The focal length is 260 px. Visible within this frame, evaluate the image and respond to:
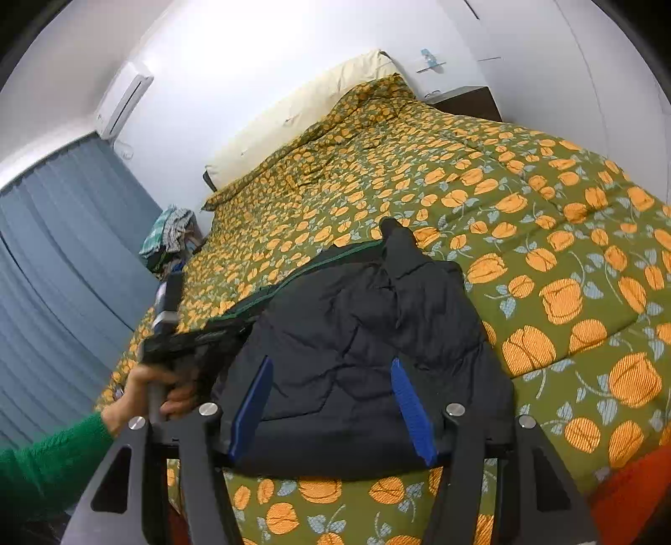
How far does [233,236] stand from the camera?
4.273ft

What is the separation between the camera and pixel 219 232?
5.246 feet

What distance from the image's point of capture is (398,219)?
1.385 ft

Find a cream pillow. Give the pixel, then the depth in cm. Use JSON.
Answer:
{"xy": [294, 113], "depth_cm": 140.4}

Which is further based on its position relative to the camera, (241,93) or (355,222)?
(241,93)

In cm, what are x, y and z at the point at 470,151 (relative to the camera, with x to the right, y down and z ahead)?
(29.4, -28.8, 42.2)

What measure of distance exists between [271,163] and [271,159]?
3.0 centimetres

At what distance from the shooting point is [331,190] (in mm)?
801

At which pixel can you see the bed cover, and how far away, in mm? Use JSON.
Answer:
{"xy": [524, 189], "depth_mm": 264}

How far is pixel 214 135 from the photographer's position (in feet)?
5.406

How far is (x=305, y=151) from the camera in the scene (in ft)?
4.518

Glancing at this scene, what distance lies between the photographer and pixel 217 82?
1.332 m

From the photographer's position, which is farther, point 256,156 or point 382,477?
point 256,156

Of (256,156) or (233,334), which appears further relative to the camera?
(256,156)

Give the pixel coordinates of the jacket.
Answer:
[357,327]

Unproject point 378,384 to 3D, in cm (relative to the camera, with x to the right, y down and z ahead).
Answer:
(3.8, 7.5, 18.9)

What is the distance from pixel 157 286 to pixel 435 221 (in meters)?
2.270

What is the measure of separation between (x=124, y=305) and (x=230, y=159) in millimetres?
1435

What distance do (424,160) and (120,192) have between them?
261.8 cm

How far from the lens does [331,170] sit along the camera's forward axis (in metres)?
1.063
